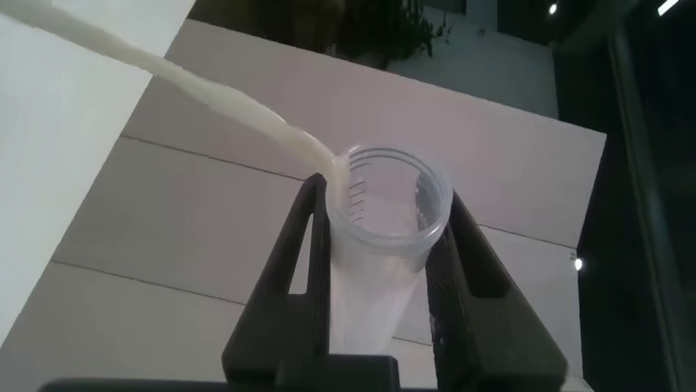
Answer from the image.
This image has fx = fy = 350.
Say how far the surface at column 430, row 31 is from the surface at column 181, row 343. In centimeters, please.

About 353.8 centimeters

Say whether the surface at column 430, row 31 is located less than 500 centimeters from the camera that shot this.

Yes

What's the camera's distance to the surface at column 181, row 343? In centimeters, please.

About 81.2 centimeters

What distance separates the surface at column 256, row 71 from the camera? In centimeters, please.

About 109.9 centimeters

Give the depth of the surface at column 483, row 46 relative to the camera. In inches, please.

About 148.9 inches

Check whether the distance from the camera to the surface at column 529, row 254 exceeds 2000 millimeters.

No

